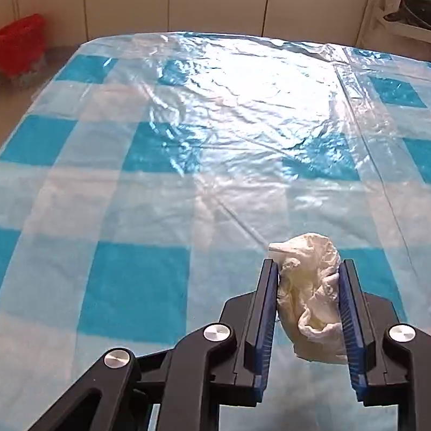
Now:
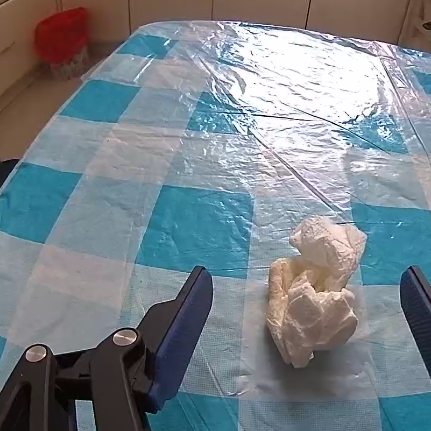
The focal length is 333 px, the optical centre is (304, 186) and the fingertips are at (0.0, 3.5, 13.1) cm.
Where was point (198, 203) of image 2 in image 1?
[134, 261]
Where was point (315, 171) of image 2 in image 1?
[255, 213]
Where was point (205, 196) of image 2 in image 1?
[141, 252]
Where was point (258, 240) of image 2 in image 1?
[194, 301]
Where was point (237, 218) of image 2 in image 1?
[173, 277]
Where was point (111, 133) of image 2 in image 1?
[47, 181]
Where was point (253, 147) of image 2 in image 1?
[190, 188]
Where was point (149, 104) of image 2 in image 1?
[86, 141]
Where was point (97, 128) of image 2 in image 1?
[35, 175]
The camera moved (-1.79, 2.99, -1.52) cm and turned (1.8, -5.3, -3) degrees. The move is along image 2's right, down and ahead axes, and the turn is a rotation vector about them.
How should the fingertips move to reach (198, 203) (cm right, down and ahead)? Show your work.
In image 1: (134, 261)
Lens distortion: too large to triangulate
Depth ≈ 17.3 cm
Right of the camera ≈ -5.7 cm
Down from the camera ≈ 0.9 cm
From the fingertips = (right, down, depth) − fingertips = (-5.7, 0.9, 17.3) − (0.0, 3.5, 13.1) = (-5.7, -2.6, 4.2) cm
Would the fingertips close on that exact spot? no
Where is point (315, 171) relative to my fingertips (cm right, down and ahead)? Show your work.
In image 1: (255, 213)
Lens distortion: small
Corrected for the turn = (255, 213) rotated by (-1.8, 5.3, 3) degrees = (284, 221)
Shift in y = 221 − 171 = 50 px
Pixels from centre = 221 − 186 = 35 px
Depth = (focal length × move down − pixels from centre × move ahead) ÷ shift = (333 × 2.99 − 35 × (-1.52)) ÷ 50 = (995.67 − (-53.2)) ÷ 50 = 1048.87 ÷ 50 = 21.0 cm
Right of the camera = (x − centre x) × depth ÷ focal length = (315 − 304) × 21.0 ÷ 333 = 0.7 cm
Down from the camera = (y − centre y) × depth ÷ focal length = (171 − 186) × 21.0 ÷ 333 = -0.9 cm
From the fingertips = (right, down, depth) − fingertips = (0.7, -0.9, 21.0) − (0.0, 3.5, 13.1) = (0.7, -4.4, 7.9) cm
Would the fingertips close on that exact spot? no
